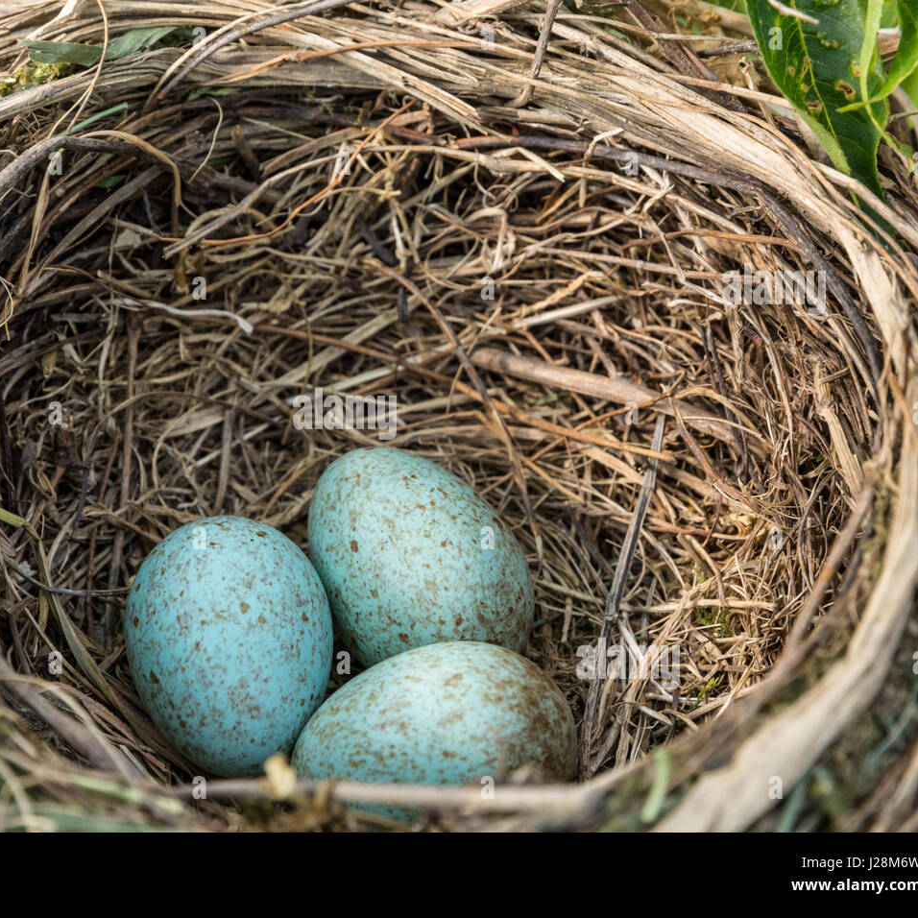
From the lens, the blue speckled egg @ 440,721 is about 12 centimeters away.
As for the green leaf @ 95,50 and the nest cup interior @ 406,330, the farther away is the nest cup interior.
